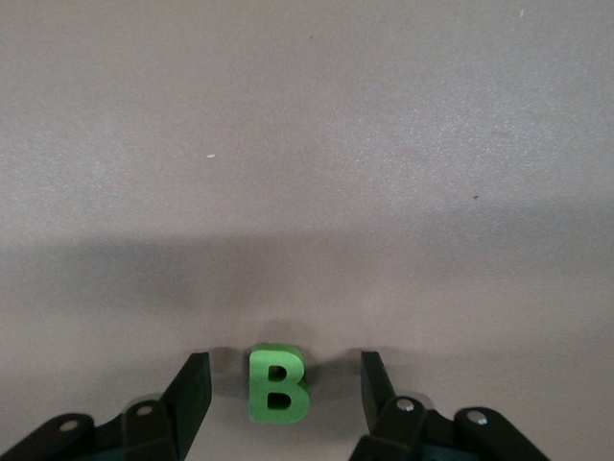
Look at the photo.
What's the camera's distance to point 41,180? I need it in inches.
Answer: 6.1 in
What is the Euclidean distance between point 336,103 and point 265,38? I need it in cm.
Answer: 3.8 cm
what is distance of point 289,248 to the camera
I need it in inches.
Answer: 6.0 in
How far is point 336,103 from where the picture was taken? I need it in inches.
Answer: 5.9 in
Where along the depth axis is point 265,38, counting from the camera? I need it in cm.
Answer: 14.8 cm
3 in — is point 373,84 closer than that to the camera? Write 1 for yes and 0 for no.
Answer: 0
